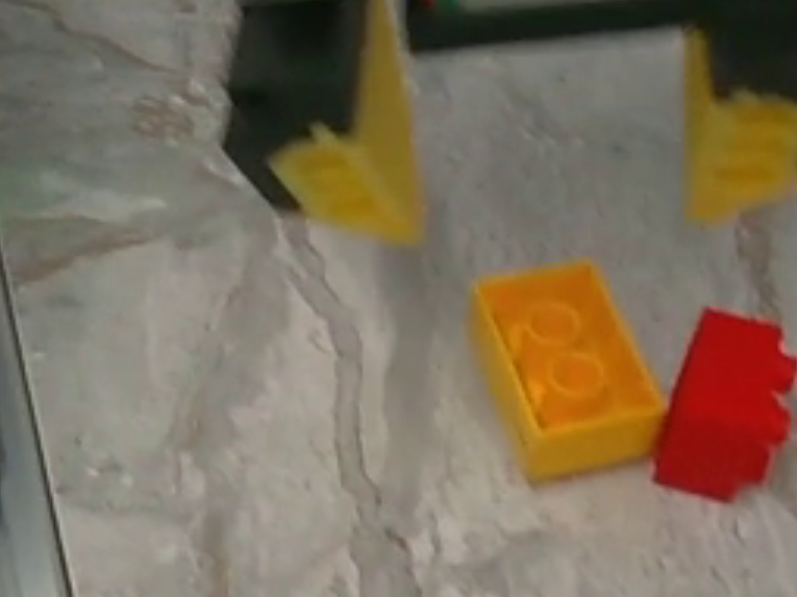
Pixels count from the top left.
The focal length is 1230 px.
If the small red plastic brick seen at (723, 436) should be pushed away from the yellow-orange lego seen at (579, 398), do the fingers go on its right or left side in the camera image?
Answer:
left
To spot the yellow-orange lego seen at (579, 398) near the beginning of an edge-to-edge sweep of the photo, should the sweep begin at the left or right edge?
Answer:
right
